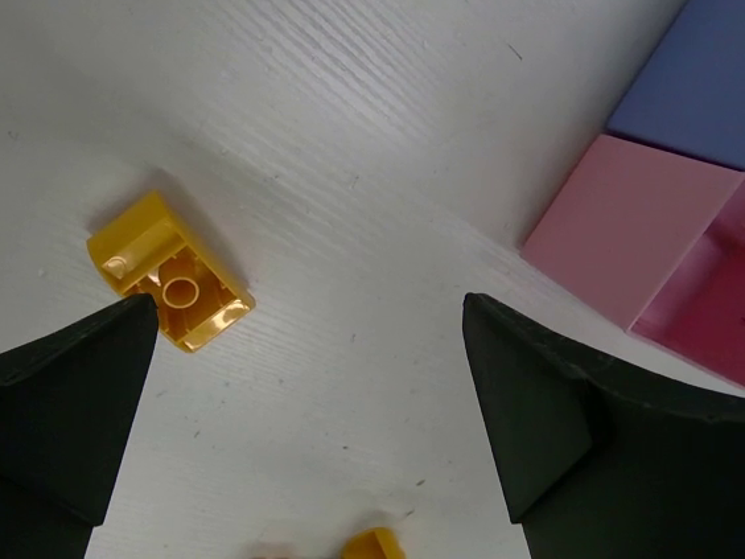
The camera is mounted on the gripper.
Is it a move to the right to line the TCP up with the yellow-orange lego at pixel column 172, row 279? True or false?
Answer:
false
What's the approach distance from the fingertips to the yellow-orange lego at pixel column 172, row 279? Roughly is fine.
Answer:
3 cm
